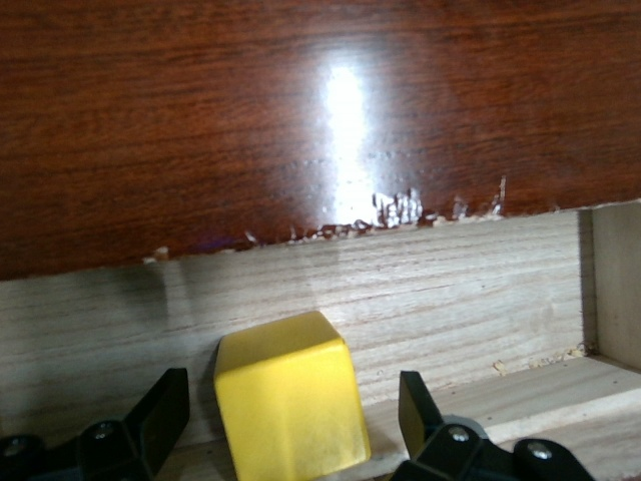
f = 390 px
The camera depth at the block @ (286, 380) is 14 centimetres.
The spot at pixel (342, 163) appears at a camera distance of 10 centimetres.
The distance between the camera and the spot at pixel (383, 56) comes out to 10 centimetres.
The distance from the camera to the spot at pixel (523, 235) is 20 centimetres.
